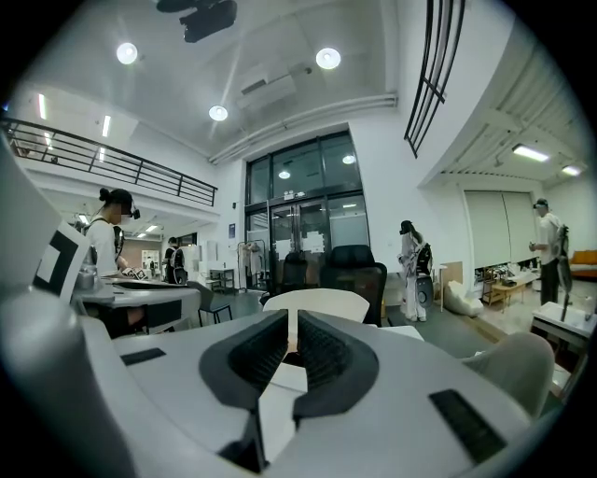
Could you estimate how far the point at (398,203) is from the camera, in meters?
Somewhere near 2.458 meters.

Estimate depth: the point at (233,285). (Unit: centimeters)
The point at (233,285) sits about 393.4 centimeters away.

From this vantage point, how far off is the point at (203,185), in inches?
Estimated at 161.2 inches.

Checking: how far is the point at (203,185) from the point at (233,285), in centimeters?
It comes to 345.9 centimeters.

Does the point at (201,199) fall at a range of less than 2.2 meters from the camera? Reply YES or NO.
NO

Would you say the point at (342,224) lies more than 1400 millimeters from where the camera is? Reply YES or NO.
YES

